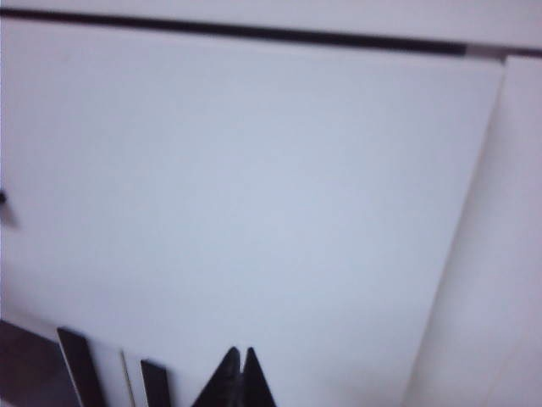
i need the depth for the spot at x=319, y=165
That's 0.173m.

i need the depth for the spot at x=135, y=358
That's 0.307m.

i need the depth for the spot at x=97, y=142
That's 0.216m.

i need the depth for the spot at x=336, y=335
That's 0.216m.

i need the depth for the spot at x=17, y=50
That's 0.207m.

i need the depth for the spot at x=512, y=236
That's 0.156m.

